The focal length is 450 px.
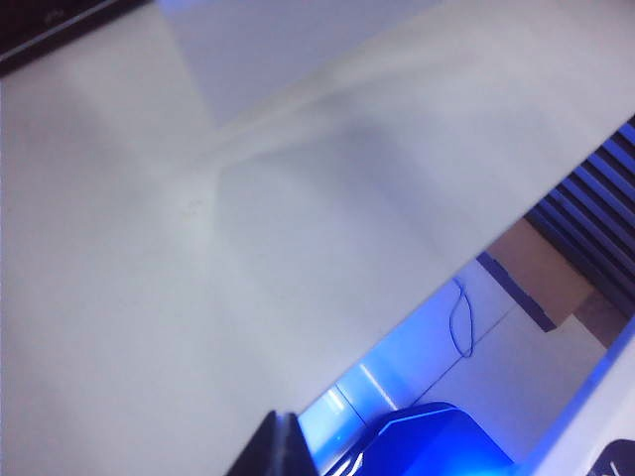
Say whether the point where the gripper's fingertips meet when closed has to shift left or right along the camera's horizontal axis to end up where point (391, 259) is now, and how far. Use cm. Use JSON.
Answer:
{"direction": "right", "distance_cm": 5.4}

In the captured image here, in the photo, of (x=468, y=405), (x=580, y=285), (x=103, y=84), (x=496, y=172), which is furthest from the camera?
(x=580, y=285)

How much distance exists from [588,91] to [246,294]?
1.195 feet

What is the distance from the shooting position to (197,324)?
269 mm

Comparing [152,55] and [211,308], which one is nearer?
[211,308]

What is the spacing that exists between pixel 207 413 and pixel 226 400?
0.01m

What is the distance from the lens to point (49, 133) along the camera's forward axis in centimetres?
30.6

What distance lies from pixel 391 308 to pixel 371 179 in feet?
0.33

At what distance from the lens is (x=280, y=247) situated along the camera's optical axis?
0.30m

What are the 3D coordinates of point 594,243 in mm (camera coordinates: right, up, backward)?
(613, -10, -1034)

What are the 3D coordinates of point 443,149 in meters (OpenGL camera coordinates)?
(0.093, 0.072, -0.360)

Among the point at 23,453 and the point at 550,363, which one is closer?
the point at 23,453

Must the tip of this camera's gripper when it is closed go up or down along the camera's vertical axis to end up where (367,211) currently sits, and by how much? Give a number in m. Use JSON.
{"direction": "up", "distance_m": 0.058}

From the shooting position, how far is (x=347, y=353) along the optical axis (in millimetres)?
277

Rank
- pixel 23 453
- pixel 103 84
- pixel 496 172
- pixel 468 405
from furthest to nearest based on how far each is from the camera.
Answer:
pixel 468 405, pixel 496 172, pixel 103 84, pixel 23 453

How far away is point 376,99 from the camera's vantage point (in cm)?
37.1

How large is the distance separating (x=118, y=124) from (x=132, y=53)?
68 millimetres

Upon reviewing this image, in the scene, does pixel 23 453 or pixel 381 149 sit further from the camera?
pixel 381 149

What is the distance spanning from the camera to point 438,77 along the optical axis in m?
0.39

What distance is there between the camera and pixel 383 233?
31.8cm

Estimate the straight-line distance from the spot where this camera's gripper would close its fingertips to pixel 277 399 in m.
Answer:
0.17

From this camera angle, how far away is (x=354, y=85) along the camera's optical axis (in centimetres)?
37.3

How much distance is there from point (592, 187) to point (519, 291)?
284 mm

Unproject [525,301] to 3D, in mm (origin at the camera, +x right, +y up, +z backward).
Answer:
(479, -151, -1087)

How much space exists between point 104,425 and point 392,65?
339 millimetres

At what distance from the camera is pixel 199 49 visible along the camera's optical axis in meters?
0.36

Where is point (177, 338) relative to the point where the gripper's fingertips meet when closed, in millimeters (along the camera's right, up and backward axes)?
(-78, -20, -169)
